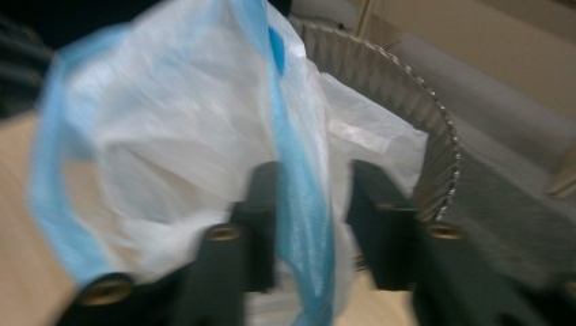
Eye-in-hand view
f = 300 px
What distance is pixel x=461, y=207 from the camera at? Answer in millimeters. 1224 millimeters.
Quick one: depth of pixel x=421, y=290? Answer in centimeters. 6.5 centimeters.
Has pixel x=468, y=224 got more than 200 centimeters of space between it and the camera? No.
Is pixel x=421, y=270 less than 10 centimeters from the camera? Yes.
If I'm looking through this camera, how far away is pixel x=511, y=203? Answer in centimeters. 126.8 centimeters.
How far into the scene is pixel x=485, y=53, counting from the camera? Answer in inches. 48.4 inches.
